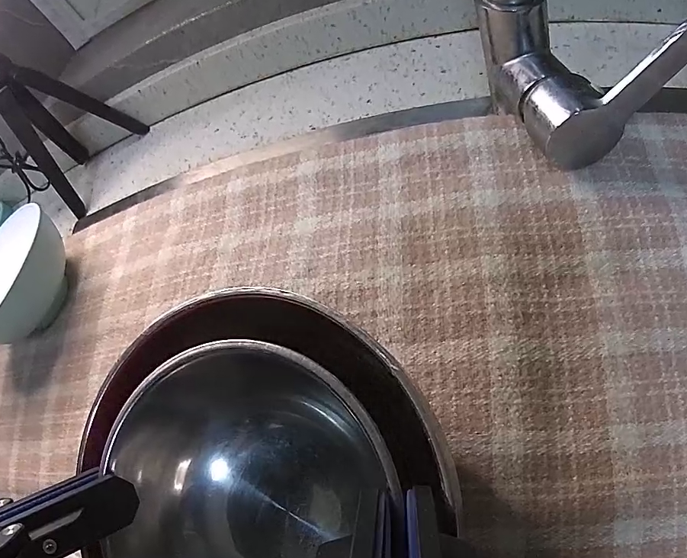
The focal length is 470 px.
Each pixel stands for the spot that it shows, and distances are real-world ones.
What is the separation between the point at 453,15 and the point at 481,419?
32.2 centimetres

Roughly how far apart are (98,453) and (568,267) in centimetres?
21.4

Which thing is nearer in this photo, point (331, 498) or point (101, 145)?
point (331, 498)

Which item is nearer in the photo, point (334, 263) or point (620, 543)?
point (620, 543)

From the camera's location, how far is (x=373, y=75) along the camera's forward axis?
357mm

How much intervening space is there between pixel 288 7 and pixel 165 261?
9.26 inches

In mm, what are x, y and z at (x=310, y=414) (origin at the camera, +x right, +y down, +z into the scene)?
(-11, 44, 149)

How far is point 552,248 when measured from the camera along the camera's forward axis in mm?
203

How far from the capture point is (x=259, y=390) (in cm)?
15.2

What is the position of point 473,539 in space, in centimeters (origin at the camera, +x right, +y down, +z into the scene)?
(5.0, 10.1, 15.9)

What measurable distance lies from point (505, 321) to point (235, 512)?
0.135 m

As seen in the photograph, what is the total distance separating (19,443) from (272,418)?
0.268 m

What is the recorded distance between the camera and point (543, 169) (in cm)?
22.4

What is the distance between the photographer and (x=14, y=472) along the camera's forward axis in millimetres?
272

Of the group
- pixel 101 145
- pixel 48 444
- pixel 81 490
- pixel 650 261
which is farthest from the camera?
pixel 101 145

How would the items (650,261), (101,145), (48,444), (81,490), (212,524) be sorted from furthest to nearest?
(101,145)
(48,444)
(650,261)
(212,524)
(81,490)

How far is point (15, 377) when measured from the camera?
0.313 meters

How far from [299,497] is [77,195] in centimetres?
39.7

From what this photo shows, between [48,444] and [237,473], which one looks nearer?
[237,473]

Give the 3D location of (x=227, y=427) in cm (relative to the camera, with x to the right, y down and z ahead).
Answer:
(-4.2, 5.1, 15.7)

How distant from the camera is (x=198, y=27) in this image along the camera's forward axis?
14.31 inches

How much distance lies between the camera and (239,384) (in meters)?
0.153

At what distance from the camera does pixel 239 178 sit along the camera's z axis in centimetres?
29.6
